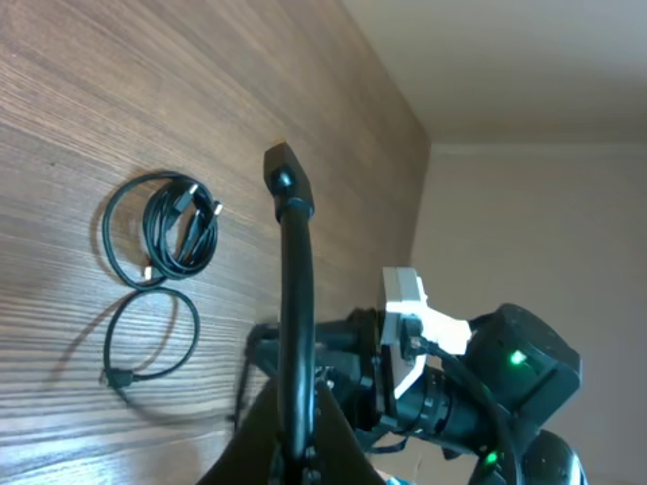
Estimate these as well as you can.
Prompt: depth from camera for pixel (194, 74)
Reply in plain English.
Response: Pixel (194, 74) sits 45.2 cm from the camera.

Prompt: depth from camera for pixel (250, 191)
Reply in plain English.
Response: Pixel (250, 191) sits 54.6 cm from the camera.

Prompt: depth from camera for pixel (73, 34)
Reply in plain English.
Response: Pixel (73, 34) sits 34.1 cm from the camera.

